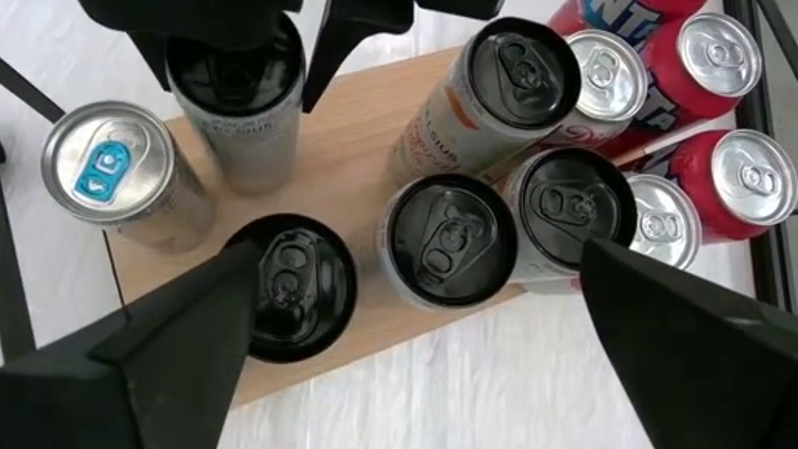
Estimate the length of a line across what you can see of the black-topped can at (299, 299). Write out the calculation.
Actual span ≈ 5.4 cm
Edges: (283, 214), (311, 355)
Apparent span = √((311 − 283)² + (355 − 214)²) = 144 px
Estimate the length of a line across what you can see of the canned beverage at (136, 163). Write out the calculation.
Actual span ≈ 5.1 cm
Edges: (110, 228), (155, 118)
Apparent span = √((155 − 110)² + (228 − 118)²) = 119 px
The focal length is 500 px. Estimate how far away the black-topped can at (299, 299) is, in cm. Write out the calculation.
Depth = focal length × actual span ÷ apparent span = 500 × 5.4 ÷ 144 = 18.8 cm
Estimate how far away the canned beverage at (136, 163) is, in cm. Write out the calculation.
Depth = focal length × actual span ÷ apparent span = 500 × 5.1 ÷ 119 = 21.4 cm
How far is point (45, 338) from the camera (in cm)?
34.2
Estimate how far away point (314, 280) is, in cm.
19.2
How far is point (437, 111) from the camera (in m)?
0.261
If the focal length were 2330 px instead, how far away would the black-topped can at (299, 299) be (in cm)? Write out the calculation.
Depth = focal length × actual span ÷ apparent span = 2330 × 5.4 ÷ 144 = 87.4 cm
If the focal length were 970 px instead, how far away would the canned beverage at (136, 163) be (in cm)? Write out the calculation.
Depth = focal length × actual span ÷ apparent span = 970 × 5.1 ÷ 119 = 41.6 cm
